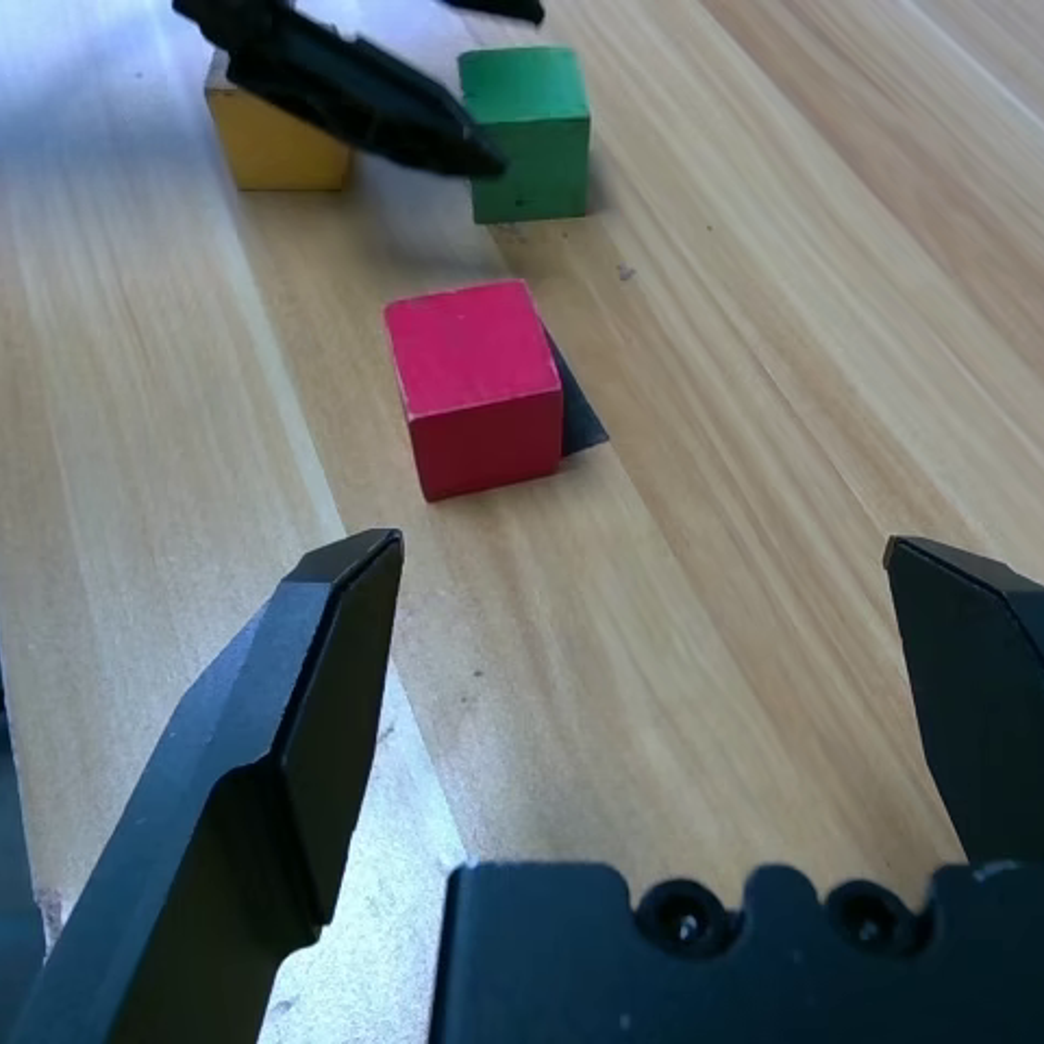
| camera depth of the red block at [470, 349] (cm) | 22.0 |
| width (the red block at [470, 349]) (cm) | 3.9 |
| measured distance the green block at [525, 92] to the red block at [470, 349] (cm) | 10.9 |
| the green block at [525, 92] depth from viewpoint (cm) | 27.4 |
